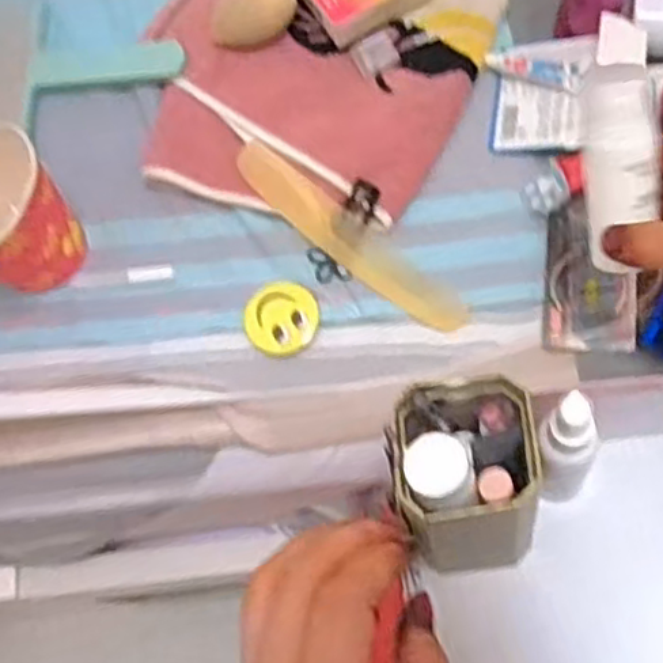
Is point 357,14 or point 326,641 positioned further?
point 357,14

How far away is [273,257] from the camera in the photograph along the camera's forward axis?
0.536 metres

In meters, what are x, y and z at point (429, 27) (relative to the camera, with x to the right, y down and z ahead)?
(0.064, -0.197, 0.557)

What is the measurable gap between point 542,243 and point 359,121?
137 mm

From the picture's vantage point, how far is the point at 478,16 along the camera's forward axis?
1.834ft

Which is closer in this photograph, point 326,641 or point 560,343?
point 326,641

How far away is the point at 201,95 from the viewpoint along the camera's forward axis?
55.9 centimetres

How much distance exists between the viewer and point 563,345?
1.631 ft

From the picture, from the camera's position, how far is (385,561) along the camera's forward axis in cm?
33.0

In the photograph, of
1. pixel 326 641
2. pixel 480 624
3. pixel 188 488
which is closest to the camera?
pixel 326 641

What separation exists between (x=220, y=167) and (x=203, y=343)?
0.107 metres

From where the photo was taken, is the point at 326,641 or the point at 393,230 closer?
the point at 326,641

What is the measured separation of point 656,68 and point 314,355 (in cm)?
27.5

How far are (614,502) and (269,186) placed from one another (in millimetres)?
279

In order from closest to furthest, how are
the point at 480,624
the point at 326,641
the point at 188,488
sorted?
the point at 326,641
the point at 480,624
the point at 188,488

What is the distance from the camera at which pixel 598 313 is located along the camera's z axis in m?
0.496

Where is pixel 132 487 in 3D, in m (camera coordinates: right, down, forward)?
(-0.115, 0.092, 0.555)

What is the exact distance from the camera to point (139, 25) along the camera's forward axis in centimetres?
59.7

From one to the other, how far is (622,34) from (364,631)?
37.5cm

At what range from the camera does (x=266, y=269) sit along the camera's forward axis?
0.535m

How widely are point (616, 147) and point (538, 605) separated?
265 mm

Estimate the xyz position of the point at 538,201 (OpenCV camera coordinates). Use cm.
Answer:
(12.7, -8.0, 52.3)

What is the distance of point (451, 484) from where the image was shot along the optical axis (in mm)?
388
